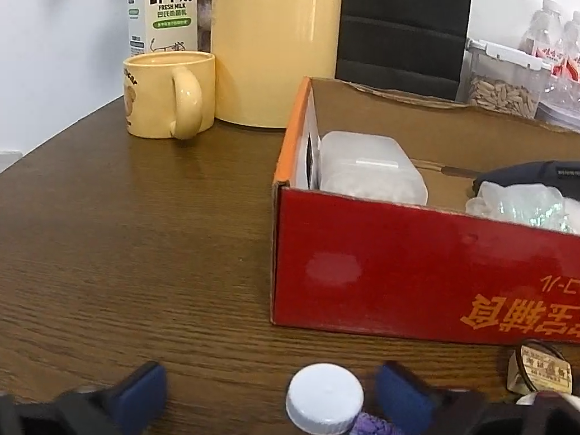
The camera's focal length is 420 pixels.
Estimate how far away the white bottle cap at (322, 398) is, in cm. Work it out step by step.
Real size: about 2.8 cm
Endpoints: (289, 387), (359, 412)
Apparent size = sqrt((359 - 289)^2 + (412 - 387)^2) = 74 px
Distance = focal length * real size / apparent size = 420 * 2.8 / 74 = 15.9 cm
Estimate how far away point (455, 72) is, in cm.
47.3
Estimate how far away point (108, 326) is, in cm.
18.9
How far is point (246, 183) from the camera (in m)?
0.314
